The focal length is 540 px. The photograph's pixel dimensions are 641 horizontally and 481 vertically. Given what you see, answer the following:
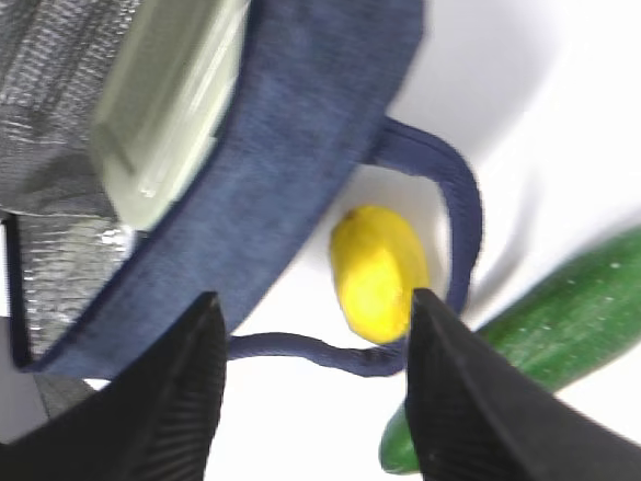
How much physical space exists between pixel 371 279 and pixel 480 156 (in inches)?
3.17

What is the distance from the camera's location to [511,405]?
77 mm

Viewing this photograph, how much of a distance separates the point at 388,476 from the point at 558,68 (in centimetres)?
23.3

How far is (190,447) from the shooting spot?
0.308 feet

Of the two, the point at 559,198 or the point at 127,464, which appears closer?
the point at 127,464

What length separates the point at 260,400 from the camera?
34.0 centimetres

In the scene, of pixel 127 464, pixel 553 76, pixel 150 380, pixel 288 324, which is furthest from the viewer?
pixel 288 324

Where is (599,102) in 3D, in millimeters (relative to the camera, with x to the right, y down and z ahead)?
(121, -60, 234)

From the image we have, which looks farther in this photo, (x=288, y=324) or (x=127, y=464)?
(x=288, y=324)

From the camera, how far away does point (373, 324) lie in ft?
0.828

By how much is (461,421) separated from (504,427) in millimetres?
12

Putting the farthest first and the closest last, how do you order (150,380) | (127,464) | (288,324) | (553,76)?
(288,324) > (553,76) > (150,380) > (127,464)

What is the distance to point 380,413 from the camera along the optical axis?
0.308 metres

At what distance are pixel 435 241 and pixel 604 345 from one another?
0.089 metres

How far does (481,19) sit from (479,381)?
21.0 cm

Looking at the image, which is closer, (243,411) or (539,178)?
(539,178)

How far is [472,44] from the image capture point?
25.0 centimetres

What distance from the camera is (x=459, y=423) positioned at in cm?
8.4

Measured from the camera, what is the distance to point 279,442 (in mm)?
340

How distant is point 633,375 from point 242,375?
0.213m

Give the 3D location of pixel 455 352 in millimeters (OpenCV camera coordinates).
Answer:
(23, 19, 93)

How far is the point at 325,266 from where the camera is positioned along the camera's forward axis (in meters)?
0.304

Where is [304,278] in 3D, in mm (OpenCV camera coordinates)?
(-10, 22, 311)
